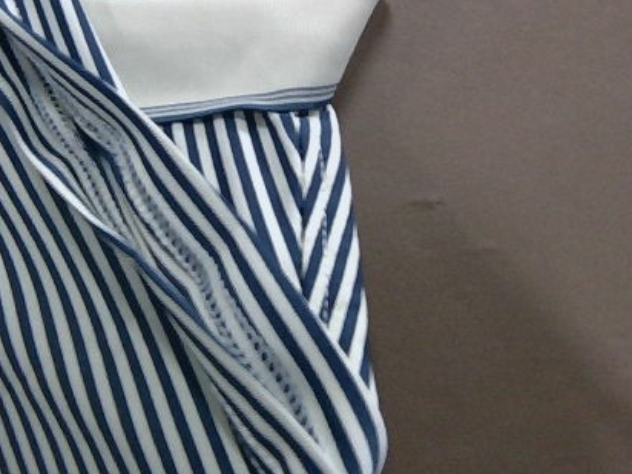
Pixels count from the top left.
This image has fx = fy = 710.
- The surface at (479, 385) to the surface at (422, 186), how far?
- 2.2 in
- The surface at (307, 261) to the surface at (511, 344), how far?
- 2.3 in
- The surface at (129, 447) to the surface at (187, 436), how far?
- 0.6 in
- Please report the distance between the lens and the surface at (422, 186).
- 8.0 in
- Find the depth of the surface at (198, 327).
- 7.3 in
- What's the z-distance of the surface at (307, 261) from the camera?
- 7.5 in
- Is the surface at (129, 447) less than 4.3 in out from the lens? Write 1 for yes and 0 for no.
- 0
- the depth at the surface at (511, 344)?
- 7.7 in
